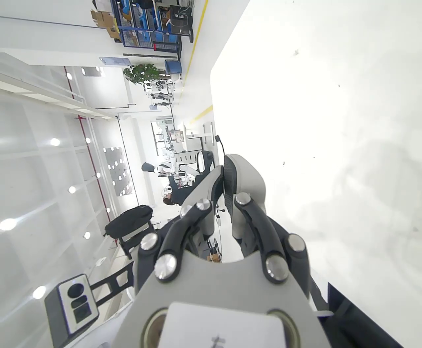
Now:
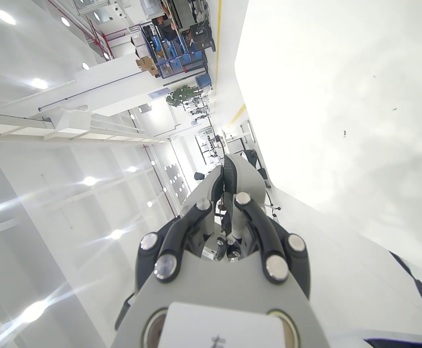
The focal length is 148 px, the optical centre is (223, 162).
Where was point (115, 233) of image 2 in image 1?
[6, 222]
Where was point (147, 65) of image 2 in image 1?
[106, 23]
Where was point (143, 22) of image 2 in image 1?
out of view
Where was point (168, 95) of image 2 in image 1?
[127, 68]
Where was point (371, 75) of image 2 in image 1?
[306, 130]
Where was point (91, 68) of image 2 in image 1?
out of view
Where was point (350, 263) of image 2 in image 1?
hidden
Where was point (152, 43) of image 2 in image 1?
[119, 0]
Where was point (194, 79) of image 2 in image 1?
[163, 61]
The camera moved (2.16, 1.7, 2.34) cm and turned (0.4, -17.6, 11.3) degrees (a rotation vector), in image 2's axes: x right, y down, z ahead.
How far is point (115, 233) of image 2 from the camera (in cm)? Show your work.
Same point in image 1: (6, 222)
Lens distortion: too large to triangulate
Depth: about 463.4 cm
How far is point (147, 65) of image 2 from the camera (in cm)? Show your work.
Same point in image 1: (106, 23)
Lens distortion: small
With the camera's turn undone = (106, 23) rotated by (-0.4, 17.6, -11.3) degrees = (148, 66)
Disparity in x = 148 - 147 = 1 px, too small to triangulate
Depth: about 419.7 cm
